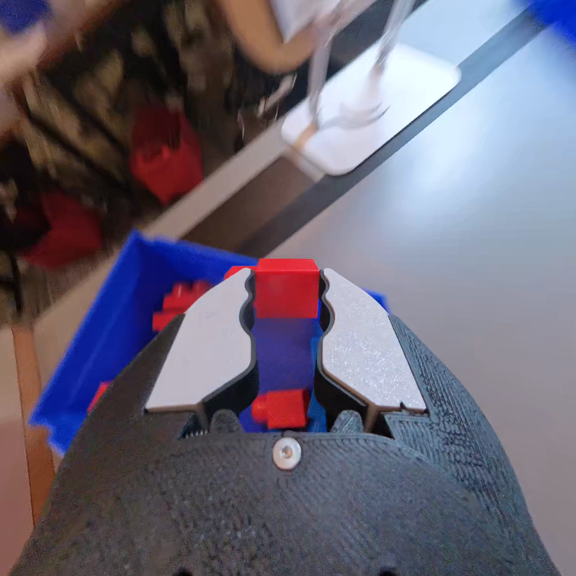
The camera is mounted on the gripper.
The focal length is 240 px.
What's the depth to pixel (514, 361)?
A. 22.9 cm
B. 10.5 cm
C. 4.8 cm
A. 22.9 cm

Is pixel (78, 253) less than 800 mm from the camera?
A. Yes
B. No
B. No

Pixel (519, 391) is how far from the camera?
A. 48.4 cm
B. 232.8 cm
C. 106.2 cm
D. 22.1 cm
D. 22.1 cm

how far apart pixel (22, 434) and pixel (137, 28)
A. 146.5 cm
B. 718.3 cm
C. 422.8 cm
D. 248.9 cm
A. 146.5 cm

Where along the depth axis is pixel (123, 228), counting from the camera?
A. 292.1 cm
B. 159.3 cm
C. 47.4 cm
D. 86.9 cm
B. 159.3 cm

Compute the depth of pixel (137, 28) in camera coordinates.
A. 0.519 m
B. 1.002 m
B. 1.002 m

